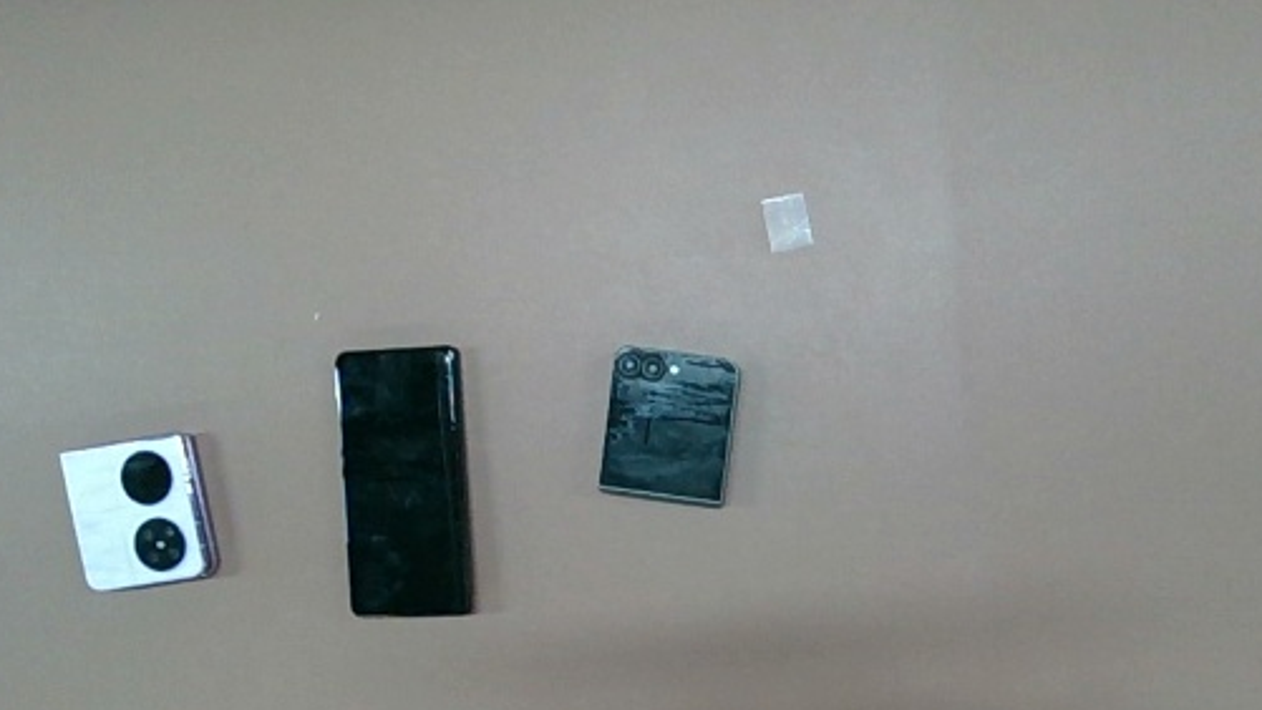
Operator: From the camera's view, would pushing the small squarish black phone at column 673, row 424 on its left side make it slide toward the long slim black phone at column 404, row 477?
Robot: no
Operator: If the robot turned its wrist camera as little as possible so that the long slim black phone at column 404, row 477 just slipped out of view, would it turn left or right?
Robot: right
